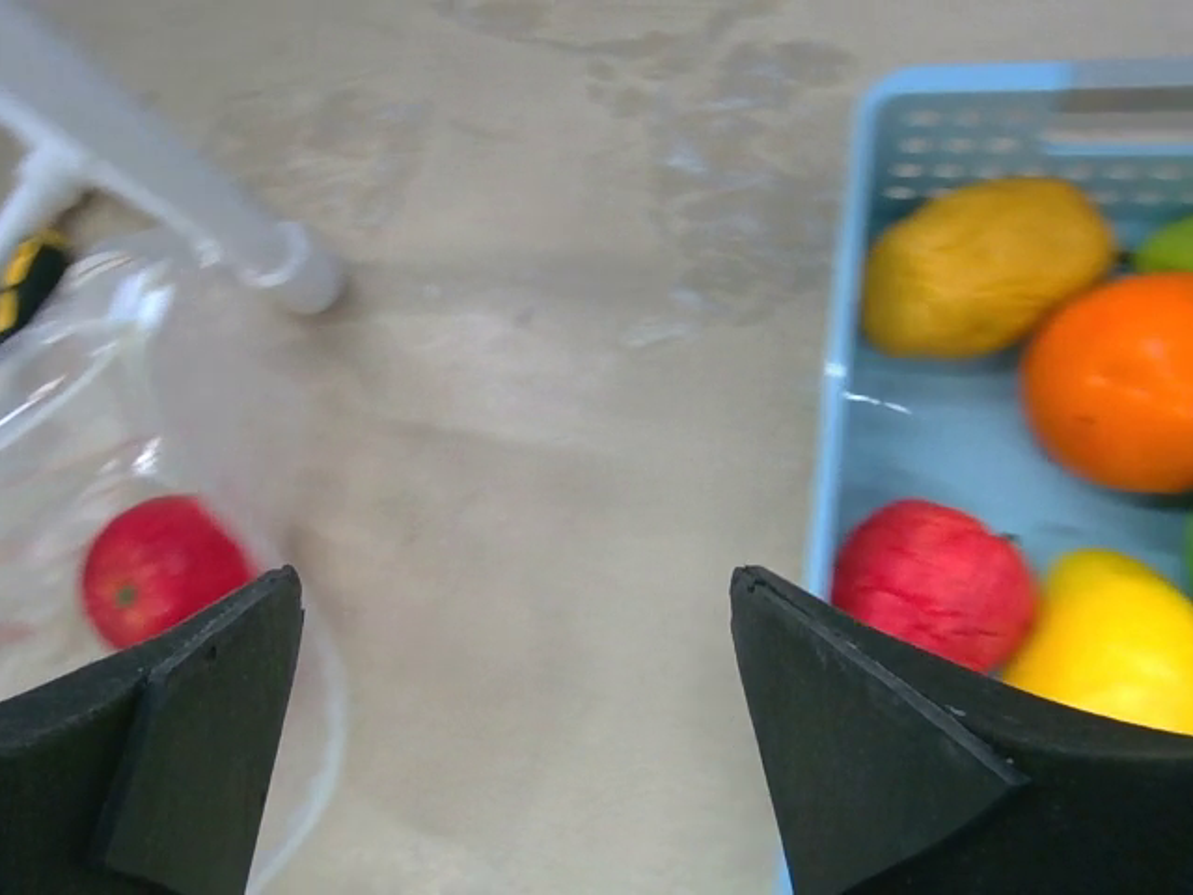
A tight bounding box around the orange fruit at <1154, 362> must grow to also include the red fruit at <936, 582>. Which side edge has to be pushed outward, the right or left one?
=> left
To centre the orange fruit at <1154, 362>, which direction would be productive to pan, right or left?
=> right
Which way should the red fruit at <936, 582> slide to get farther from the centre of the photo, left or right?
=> right
